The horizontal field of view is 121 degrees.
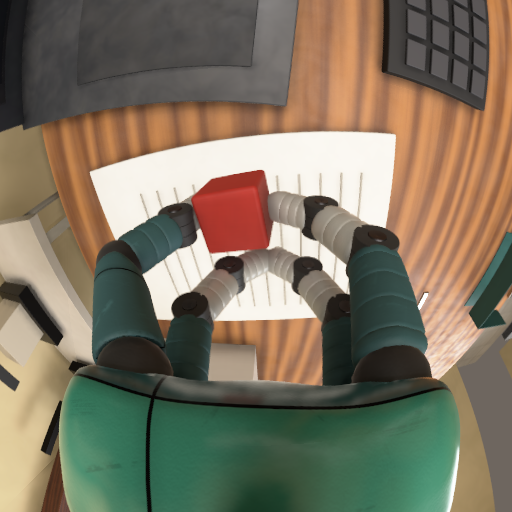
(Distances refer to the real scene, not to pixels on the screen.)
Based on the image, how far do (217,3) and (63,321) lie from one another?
43.10 inches

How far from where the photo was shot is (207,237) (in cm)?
10.9

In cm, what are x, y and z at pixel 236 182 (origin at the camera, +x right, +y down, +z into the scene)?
(-0.9, -3.2, 10.3)

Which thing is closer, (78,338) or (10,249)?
(10,249)

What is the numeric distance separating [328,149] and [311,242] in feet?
0.421

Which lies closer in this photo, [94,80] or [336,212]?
[336,212]

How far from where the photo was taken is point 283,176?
27.4 cm

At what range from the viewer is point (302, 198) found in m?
0.108

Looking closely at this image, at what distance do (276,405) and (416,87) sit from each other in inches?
13.14

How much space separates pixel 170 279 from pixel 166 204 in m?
0.136

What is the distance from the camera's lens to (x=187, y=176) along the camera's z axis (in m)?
0.279

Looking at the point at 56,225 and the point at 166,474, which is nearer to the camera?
the point at 166,474

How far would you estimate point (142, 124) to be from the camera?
0.802ft

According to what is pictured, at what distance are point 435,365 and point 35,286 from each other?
1.424 meters

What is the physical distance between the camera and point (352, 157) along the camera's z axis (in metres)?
0.253

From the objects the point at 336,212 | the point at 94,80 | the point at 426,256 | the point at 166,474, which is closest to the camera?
the point at 166,474

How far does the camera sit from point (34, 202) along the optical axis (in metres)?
0.819

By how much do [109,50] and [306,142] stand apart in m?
0.261

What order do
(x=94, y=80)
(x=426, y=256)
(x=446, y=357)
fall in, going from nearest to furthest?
(x=94, y=80) → (x=426, y=256) → (x=446, y=357)

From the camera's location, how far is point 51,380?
0.846 metres

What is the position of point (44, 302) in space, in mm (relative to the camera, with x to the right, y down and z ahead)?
(-841, 185, 688)

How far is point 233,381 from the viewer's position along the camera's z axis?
1.62 inches

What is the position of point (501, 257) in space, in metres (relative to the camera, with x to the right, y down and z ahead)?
(0.508, 0.003, 0.315)
